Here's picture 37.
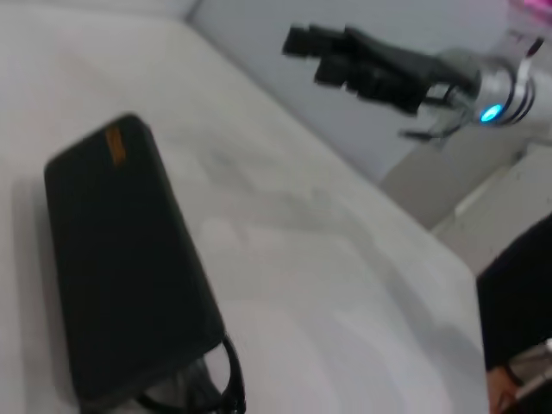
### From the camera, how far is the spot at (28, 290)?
about 27.4 cm

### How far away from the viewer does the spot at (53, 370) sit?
about 25.0 cm

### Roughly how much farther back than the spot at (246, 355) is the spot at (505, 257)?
about 77.2 cm

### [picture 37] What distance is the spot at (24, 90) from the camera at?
about 41.4 cm

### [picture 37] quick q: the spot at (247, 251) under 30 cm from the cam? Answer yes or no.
no

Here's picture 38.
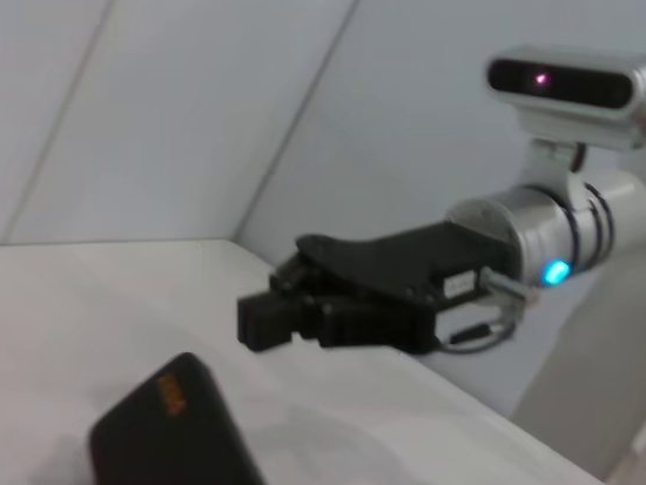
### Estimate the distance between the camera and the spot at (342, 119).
about 86.5 cm

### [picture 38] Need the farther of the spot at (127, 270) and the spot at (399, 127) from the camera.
the spot at (399, 127)

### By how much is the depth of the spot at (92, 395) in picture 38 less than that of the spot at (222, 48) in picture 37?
41.8 cm

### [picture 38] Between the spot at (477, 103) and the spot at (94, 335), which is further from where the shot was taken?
the spot at (477, 103)

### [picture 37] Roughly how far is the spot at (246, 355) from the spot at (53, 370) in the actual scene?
about 12.7 cm

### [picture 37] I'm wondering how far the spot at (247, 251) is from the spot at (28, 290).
about 19.7 cm

